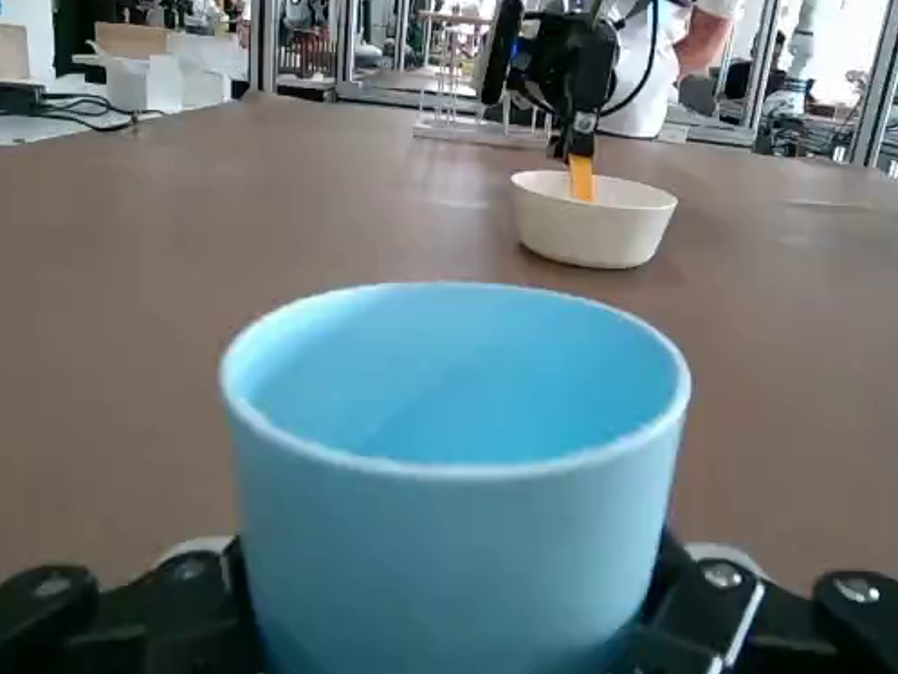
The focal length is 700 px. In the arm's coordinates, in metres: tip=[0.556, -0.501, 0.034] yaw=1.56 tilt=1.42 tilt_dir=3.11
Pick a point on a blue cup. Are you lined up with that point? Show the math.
Blue cup: at (457, 451)
Where the gripper would land, going straight down: (455, 630)
Error right in the picture ≈ -0.003 m
Error up in the picture ≈ -0.013 m (as if seen from straight overhead; perspective puts the point's pixel above the landing spot)
Picture right, in the arm's axes = (cos(yaw), sin(yaw)) = (cos(1.56), sin(1.56)) = (0.011, 1.000)
Picture up, in the arm's axes = (-sin(yaw), cos(yaw)) = (-1.000, 0.011)
Move = error right × picture right + error up × picture up = -0.003 × (0.011, 1.000) + (-0.013) × (-1.000, 0.011) = (0.013, -0.003) m
Goal = tip + move = (0.556, -0.501) + (0.013, -0.003) = (0.569, -0.504) m
Distance to move = √(0.013² + (-0.003)²) = 0.013 m
Lined up (within 0.02 m)? 0.013 < 0.02, so yes
